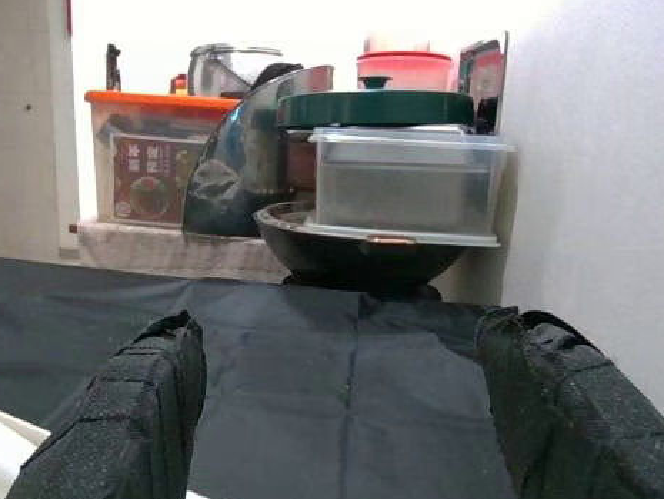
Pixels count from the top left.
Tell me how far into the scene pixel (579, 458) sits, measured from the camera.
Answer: 7.1 cm.
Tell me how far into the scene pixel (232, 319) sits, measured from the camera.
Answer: 67.9 cm.
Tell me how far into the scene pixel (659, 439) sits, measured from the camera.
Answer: 6.7 cm.
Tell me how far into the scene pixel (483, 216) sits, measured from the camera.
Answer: 83.7 cm.
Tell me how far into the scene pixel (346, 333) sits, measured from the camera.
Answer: 66.3 cm.
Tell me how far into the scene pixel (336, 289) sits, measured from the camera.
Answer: 89.9 cm.
